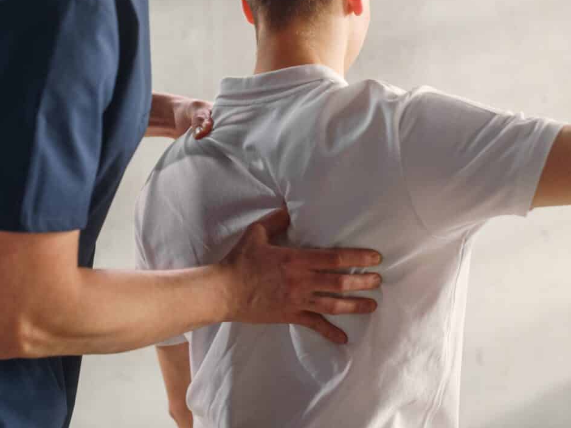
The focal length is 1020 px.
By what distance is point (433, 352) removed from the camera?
1.24 m

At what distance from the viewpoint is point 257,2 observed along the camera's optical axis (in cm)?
140

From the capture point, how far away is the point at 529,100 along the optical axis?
117 inches

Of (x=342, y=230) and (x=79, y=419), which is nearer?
(x=342, y=230)

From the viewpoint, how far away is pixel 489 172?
3.62ft

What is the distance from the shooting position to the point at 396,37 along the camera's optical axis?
9.89ft

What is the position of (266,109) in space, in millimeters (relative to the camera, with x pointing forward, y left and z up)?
(1303, 24, 133)

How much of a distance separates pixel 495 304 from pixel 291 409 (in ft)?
5.97

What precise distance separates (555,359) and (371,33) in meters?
1.10

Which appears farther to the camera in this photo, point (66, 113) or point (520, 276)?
point (520, 276)

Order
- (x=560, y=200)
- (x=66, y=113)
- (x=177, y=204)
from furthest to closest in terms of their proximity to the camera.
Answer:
(x=177, y=204), (x=560, y=200), (x=66, y=113)

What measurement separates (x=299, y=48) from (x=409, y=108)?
0.25m

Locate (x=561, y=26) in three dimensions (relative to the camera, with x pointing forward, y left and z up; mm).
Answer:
(2947, -815, 554)

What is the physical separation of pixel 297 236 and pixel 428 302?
178 mm

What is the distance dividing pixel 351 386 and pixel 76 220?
44 cm

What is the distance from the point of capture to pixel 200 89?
3.12 m

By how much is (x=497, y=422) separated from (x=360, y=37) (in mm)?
1834

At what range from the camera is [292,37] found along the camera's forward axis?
136cm

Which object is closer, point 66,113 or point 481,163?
point 66,113

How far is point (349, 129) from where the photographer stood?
120cm

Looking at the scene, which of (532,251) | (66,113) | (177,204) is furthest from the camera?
(532,251)

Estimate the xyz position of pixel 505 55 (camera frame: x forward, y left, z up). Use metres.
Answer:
(2.97, -0.65, 0.47)

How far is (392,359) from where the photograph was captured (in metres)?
1.23
